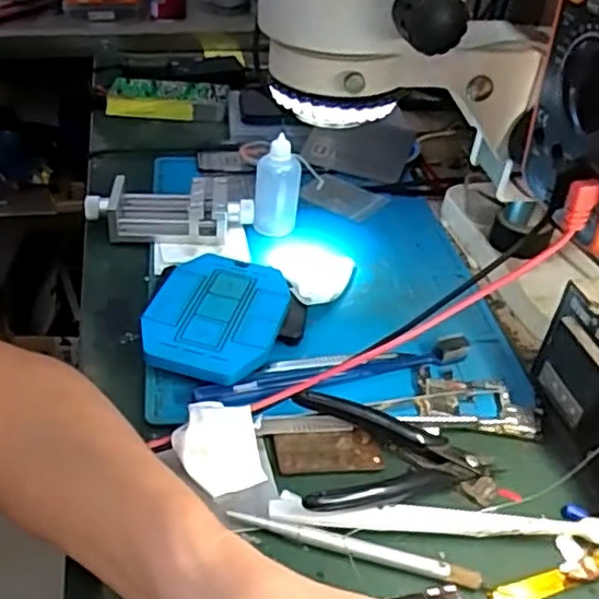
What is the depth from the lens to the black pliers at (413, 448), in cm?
38.3
